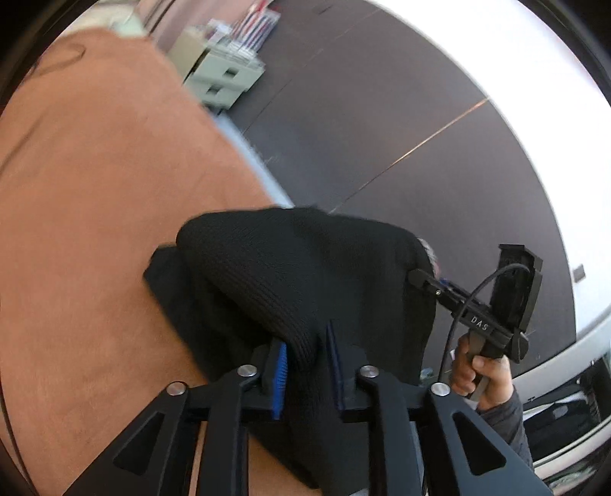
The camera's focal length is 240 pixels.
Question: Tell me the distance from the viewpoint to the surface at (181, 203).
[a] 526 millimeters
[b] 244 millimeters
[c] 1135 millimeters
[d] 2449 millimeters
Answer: b

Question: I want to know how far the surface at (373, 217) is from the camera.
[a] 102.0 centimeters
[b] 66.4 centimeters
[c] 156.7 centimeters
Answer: a

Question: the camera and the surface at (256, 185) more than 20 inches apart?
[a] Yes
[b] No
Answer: b

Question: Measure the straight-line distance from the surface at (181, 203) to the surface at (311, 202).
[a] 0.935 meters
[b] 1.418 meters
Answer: a

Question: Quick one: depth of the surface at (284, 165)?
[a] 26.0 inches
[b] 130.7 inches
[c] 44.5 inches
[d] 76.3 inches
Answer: c

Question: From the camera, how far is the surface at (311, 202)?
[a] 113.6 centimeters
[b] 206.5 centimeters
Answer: a

